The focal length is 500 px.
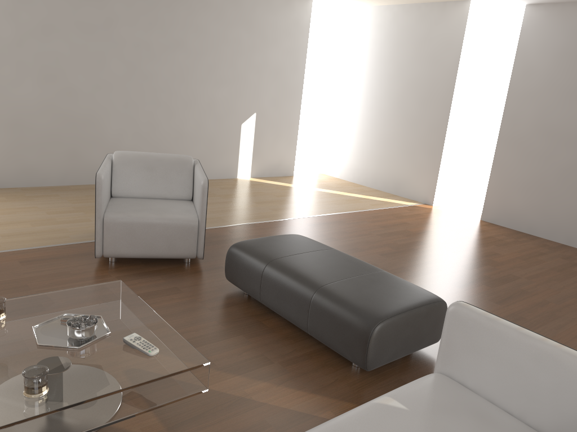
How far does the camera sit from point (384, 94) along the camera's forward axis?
283 inches

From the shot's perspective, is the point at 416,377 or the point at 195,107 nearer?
the point at 416,377

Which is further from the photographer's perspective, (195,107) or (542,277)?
(195,107)

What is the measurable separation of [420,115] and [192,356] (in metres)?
5.59

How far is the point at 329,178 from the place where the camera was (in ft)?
26.2

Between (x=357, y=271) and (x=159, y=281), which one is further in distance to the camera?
(x=159, y=281)

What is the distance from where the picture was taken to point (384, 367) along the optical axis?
261cm

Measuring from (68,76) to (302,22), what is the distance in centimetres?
336

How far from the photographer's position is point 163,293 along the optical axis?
10.5ft

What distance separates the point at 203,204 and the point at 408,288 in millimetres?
1567

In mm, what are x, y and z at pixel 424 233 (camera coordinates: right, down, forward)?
(1446, 183, 5312)

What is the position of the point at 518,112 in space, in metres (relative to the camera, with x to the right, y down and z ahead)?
(2.64, -1.19, 5.74)

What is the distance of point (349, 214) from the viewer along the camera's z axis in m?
5.75

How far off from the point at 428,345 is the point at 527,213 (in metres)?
3.67

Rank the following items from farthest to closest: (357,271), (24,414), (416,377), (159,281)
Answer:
(159,281) → (357,271) → (416,377) → (24,414)

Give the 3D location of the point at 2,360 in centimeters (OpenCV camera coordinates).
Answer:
(-103, 52, 181)

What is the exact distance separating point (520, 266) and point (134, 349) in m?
3.73

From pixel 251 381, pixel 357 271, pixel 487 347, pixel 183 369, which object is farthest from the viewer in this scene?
pixel 357 271

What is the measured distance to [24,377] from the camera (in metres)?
1.60

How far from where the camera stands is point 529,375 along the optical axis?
5.39ft

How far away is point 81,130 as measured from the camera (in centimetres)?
561

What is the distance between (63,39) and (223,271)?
3.36 metres

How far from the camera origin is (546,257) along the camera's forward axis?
491cm
